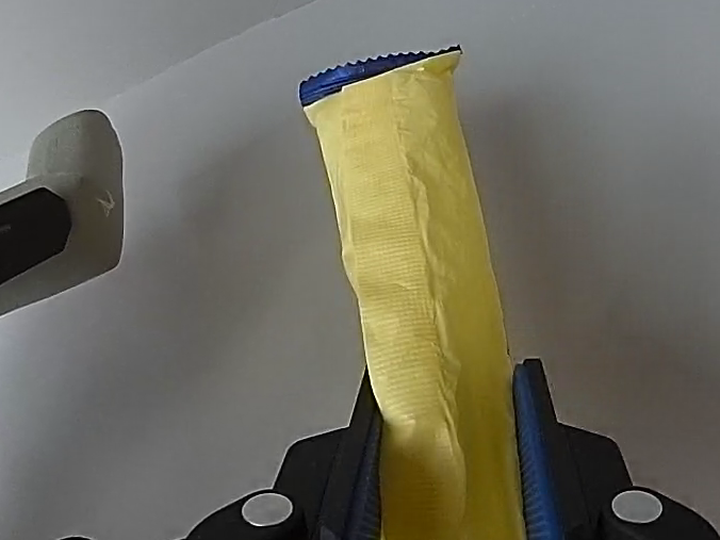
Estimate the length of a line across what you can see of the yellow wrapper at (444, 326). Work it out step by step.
True span ≈ 2.5 cm
Endpoints: (364, 338), (502, 319)
Span in the image = √((502 - 364)² + (338 - 319)²) = 139 px
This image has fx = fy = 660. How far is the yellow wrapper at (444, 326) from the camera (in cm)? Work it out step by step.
Distance from the camera = focal length · true span / span in the image = 660 · 2.5 / 139 = 11.9 cm
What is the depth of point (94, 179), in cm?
17.0
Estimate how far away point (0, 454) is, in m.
0.168
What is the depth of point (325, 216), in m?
0.221
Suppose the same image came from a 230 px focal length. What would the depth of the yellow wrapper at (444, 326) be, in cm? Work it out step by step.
Distance from the camera = focal length · true span / span in the image = 230 · 2.5 / 139 = 4.1 cm
